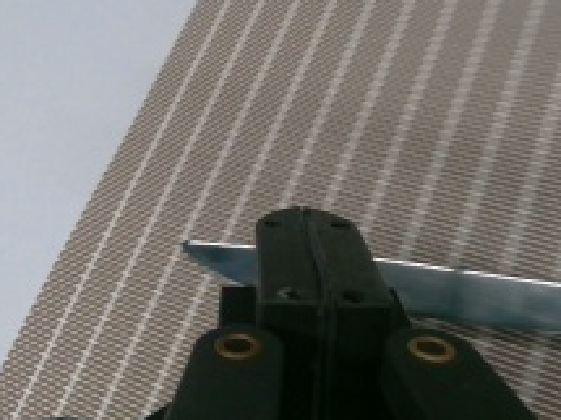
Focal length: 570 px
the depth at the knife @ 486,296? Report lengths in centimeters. Roughly 13.4 cm from the viewpoint.
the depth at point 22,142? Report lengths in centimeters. Roughly 20.3 cm from the viewpoint.
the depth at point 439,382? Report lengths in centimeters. Roughly 6.7 cm from the viewpoint.
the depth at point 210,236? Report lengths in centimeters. Roughly 17.3 cm from the viewpoint.
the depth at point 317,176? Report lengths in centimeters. Roughly 17.4 cm from the viewpoint.
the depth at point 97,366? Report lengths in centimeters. Roughly 16.4 cm from the viewpoint.
